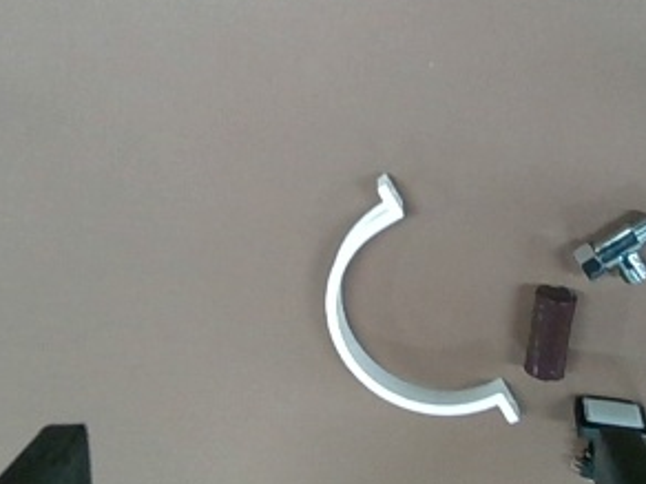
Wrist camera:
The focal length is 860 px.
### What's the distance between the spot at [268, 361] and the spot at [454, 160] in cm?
Straight-line distance, the spot at [268, 361] to the spot at [454, 160]: 20.7 centimeters.

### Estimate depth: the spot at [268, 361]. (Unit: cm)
Seen from the camera, the spot at [268, 361] lies at a depth of 65.7 centimeters.

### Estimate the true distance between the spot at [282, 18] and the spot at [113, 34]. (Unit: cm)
The straight-line distance between the spot at [282, 18] and the spot at [113, 34] is 11.8 centimeters.

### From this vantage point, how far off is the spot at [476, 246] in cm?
The distance from the camera to the spot at [476, 246] is 60.2 centimeters.

